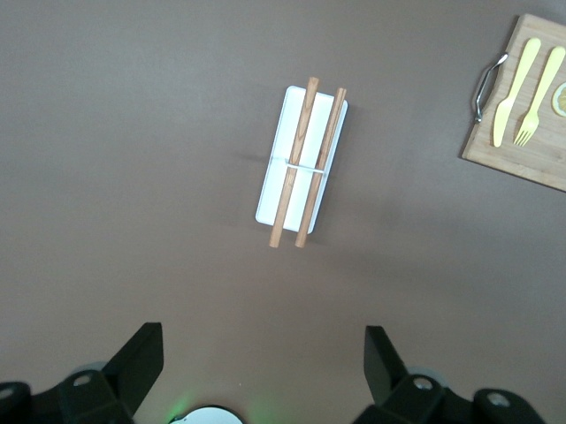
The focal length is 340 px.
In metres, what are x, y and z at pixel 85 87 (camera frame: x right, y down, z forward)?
(-0.340, -0.219, 0.576)

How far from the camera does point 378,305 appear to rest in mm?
661

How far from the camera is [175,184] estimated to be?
2.007 ft

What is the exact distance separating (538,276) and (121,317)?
807 millimetres

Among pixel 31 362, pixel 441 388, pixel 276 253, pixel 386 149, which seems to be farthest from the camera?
pixel 31 362

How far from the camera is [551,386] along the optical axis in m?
0.70

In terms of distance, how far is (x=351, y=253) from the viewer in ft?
2.10

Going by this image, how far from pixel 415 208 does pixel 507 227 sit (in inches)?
6.97

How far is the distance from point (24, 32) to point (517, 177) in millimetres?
874

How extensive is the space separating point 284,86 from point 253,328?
0.45 metres

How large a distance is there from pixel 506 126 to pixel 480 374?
1.610 feet

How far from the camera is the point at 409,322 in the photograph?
2.192 feet

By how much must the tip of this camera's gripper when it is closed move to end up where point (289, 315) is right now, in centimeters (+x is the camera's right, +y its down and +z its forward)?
(1.8, 13.2, 50.1)

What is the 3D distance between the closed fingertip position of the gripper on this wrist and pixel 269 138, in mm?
473

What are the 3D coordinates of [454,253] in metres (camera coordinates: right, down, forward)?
(0.315, 0.070, 0.638)

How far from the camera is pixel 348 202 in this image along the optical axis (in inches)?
24.36

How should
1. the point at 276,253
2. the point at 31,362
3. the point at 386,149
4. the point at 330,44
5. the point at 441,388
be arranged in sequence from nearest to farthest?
1. the point at 441,388
2. the point at 330,44
3. the point at 386,149
4. the point at 276,253
5. the point at 31,362

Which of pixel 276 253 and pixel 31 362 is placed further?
pixel 31 362

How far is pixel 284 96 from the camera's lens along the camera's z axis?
1.903 ft

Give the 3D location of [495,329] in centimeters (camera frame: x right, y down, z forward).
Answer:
(41.4, 22.4, 67.1)

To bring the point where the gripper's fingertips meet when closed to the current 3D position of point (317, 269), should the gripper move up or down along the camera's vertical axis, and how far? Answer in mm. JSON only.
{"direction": "down", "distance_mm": 40}

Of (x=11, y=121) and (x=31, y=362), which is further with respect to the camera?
(x=31, y=362)

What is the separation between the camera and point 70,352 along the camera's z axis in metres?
0.68

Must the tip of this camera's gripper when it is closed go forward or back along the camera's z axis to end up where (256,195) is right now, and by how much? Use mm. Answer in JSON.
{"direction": "forward", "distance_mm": 452}

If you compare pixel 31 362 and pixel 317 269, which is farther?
pixel 31 362

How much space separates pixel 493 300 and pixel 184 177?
63.0 cm

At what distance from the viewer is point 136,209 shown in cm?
62.1
